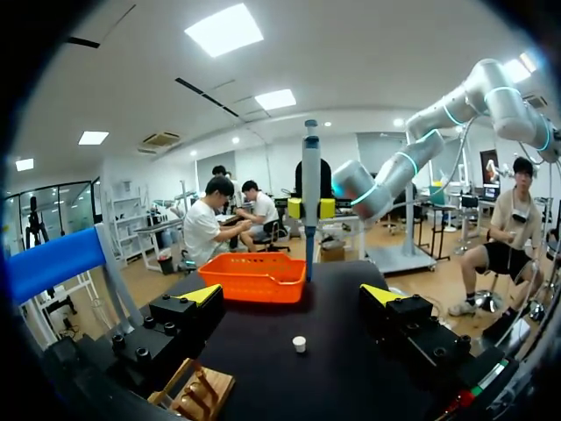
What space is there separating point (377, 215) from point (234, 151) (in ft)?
19.128

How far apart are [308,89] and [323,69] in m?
0.611

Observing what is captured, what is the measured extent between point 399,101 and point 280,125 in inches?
105.15

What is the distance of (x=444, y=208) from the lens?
5.341ft

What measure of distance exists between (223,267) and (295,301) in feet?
0.922

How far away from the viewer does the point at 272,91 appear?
2419 millimetres

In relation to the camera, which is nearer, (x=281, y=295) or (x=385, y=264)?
(x=281, y=295)

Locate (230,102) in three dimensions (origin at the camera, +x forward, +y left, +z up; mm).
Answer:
(2536, 980, 1938)

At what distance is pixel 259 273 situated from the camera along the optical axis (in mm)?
571

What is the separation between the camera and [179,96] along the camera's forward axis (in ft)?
6.175

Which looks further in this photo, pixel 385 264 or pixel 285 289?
pixel 385 264

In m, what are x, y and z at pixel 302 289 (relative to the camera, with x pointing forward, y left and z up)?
(0.493, -0.038, -0.197)

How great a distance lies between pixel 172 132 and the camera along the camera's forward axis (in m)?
3.045

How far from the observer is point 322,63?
1715 millimetres

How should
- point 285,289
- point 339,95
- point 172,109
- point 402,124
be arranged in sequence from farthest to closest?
1. point 402,124
2. point 339,95
3. point 172,109
4. point 285,289

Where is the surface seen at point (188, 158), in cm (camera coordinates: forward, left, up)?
(524.8, 332.7, 199.8)

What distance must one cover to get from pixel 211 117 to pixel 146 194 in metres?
2.797

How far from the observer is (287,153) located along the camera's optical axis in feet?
16.853

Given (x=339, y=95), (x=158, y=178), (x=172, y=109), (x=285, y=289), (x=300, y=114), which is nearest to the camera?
(x=285, y=289)

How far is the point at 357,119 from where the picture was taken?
3.611 metres

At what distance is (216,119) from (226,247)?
9.537 feet

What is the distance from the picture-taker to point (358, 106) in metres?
3.082

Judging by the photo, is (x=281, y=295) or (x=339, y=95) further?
(x=339, y=95)
